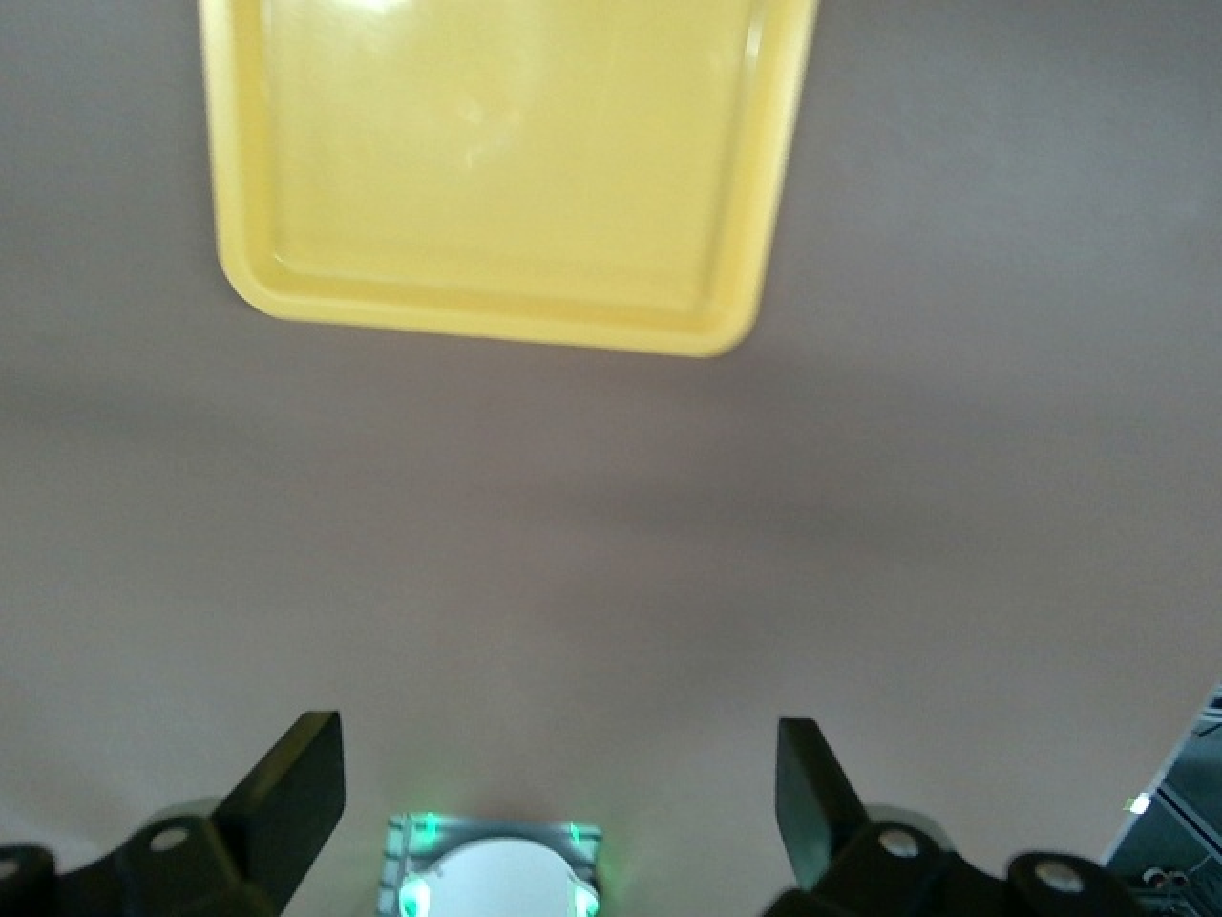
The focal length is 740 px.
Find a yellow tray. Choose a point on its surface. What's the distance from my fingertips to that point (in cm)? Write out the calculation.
Where the fingertips would meet: at (567, 730), depth ~ 16.4 cm
Yellow tray: at (527, 170), depth ~ 46.5 cm
Ahead = object depth - fingertip depth = 46.5 - 16.4 = 30.1 cm
Right of the fingertips ~ -4.5 cm
Down from the fingertips ~ -24.3 cm
Straight-line distance = sqrt(ahead**2 + right**2 + down**2) = sqrt(30.1**2 + (-4.5)**2 + (-24.3)**2) = 38.9 cm
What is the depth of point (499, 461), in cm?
53.9
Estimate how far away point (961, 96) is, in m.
0.48
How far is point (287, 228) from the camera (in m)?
0.46
